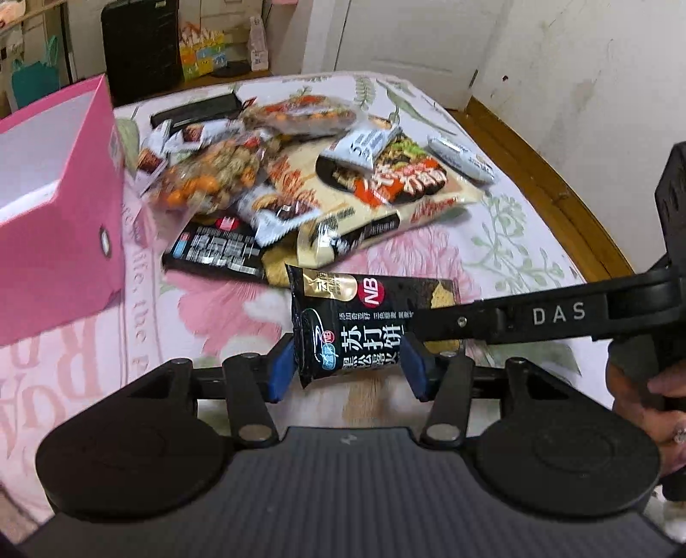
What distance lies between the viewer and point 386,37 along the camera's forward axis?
1.127 m

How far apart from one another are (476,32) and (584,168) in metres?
0.852

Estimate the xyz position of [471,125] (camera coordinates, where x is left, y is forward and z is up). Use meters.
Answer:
(-0.696, 1.570, 0.778)

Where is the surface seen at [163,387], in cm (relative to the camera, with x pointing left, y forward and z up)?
(5.5, 8.0, -3.7)

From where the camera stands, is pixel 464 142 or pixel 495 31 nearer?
pixel 464 142

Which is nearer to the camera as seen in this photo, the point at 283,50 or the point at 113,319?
the point at 113,319

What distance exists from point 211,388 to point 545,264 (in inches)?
13.47

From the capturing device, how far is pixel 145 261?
8.90 inches

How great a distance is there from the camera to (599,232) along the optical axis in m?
1.115

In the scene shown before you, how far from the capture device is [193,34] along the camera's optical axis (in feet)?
3.860

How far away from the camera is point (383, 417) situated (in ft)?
0.630

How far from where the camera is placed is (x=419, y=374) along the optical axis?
109 mm

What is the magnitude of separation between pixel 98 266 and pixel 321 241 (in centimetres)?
16.6

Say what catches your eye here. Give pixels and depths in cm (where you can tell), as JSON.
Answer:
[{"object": "pink box", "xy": [64, 206]}, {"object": "bed", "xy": [506, 241], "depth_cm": 31.9}]

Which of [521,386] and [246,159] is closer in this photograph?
[521,386]

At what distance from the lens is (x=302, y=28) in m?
1.038

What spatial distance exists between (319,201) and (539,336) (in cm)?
18.9

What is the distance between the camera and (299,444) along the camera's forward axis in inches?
2.17
